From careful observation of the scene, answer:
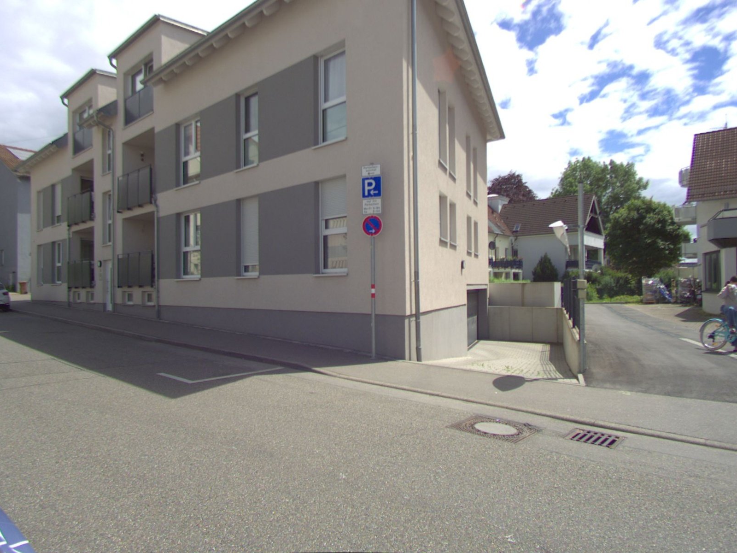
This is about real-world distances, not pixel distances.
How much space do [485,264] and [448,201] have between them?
26.2ft

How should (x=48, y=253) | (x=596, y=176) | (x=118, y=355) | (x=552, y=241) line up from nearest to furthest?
(x=118, y=355)
(x=48, y=253)
(x=552, y=241)
(x=596, y=176)

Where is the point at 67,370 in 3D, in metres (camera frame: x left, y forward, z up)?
(5.28, 7.82, -1.60)

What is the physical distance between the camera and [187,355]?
10.0 meters

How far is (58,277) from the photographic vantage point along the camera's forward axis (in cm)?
2306

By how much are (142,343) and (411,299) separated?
7.40 metres

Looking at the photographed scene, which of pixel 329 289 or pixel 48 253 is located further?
pixel 48 253

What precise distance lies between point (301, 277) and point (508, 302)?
12803mm

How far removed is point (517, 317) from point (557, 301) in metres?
1.69

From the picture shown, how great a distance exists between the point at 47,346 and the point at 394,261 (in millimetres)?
8667

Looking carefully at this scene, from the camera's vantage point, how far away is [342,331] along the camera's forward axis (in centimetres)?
1006

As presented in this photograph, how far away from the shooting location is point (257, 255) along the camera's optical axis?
40.3ft

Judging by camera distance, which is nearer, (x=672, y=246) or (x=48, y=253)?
(x=48, y=253)

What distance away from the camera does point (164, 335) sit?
12.4 meters

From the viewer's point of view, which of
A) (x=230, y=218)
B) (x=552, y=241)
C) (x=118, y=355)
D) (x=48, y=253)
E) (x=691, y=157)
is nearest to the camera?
(x=118, y=355)

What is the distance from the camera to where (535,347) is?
17.9 meters

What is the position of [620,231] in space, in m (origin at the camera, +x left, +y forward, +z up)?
(-22.70, 42.71, 3.93)

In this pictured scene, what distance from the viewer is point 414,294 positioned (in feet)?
31.1

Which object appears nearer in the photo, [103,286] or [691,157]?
[103,286]

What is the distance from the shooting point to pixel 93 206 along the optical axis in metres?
19.5

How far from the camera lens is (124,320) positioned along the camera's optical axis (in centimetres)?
1577

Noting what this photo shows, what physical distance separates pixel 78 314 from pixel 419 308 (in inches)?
617

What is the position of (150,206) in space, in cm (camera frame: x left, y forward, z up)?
(773, 1591, 242)
